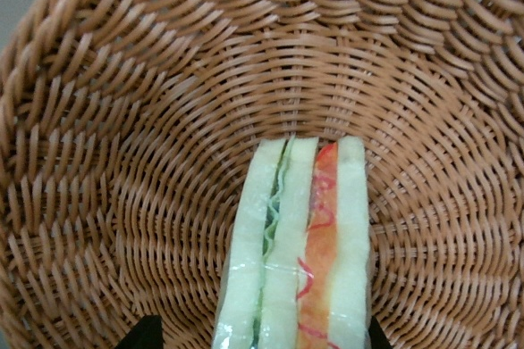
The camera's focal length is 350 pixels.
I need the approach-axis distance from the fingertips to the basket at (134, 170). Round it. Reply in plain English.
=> To be level with the basket at (134, 170), the gripper must still advance 3 centimeters.
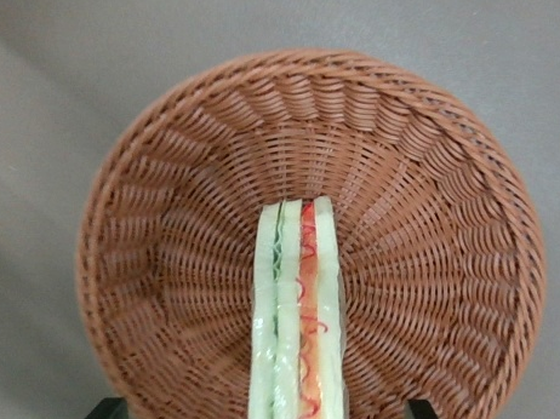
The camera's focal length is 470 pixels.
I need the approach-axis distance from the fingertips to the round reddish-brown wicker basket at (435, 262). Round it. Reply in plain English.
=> To be level with the round reddish-brown wicker basket, the gripper must still advance 17 centimeters.
